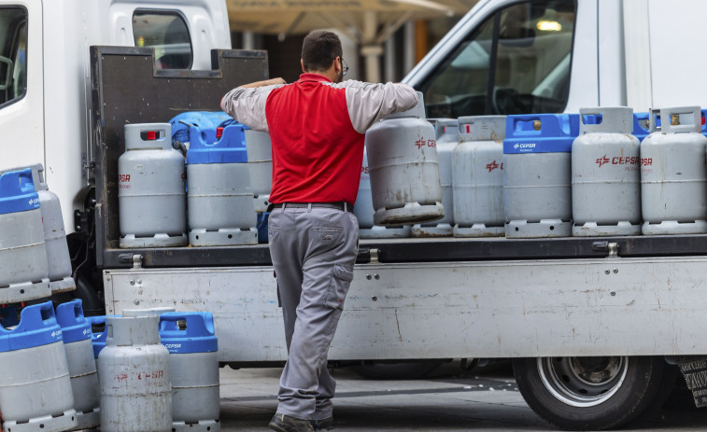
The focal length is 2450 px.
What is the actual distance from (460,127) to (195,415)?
2.16 m

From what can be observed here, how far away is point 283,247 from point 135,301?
4.50 ft

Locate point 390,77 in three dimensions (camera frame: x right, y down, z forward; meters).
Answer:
(0.58, -2.13, 37.81)

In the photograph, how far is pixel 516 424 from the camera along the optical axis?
13.4 m

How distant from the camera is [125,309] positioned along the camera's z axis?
12984 millimetres

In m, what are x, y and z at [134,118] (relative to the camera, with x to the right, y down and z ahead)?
(-1.23, -0.55, 13.77)

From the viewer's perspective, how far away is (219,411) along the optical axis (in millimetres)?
13617

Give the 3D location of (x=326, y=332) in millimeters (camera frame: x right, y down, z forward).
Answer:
(-130, 562, 11789)

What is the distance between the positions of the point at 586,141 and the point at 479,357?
123cm

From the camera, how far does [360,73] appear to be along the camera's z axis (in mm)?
38406

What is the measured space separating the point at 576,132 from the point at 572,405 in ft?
4.69

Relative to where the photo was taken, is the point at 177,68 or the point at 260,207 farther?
the point at 177,68

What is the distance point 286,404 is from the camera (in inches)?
465

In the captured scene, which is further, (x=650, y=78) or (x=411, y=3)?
(x=411, y=3)

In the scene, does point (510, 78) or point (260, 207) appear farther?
point (510, 78)

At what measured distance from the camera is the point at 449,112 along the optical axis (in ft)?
56.4

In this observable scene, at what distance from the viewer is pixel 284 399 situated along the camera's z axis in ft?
38.9

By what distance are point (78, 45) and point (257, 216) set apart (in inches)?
64.7

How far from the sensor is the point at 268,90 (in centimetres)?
1219

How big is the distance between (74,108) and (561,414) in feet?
11.2

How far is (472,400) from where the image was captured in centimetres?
1544

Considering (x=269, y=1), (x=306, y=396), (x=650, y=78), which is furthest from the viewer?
(x=269, y=1)

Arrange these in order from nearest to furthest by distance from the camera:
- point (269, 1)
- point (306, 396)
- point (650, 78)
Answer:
point (306, 396)
point (650, 78)
point (269, 1)
